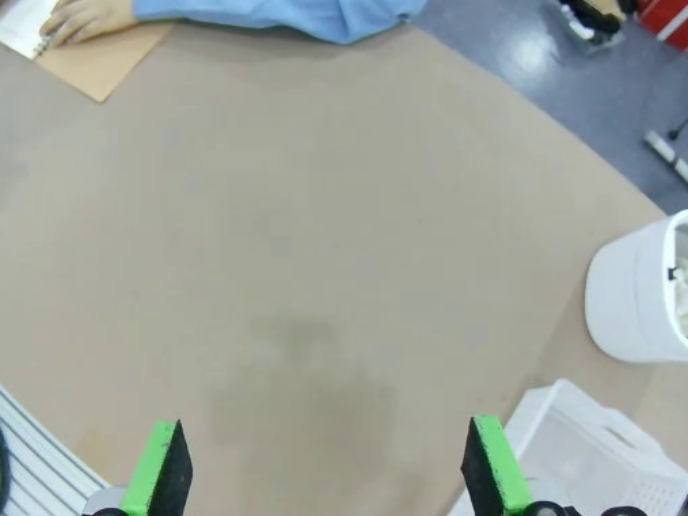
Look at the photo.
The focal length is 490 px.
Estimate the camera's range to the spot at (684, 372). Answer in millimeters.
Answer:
477
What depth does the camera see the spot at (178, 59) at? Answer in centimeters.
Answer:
50.7
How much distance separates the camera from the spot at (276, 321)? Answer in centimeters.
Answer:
45.5
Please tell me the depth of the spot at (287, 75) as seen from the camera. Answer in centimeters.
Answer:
51.2
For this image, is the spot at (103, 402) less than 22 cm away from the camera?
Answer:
no
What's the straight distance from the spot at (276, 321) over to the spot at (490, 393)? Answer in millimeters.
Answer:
220
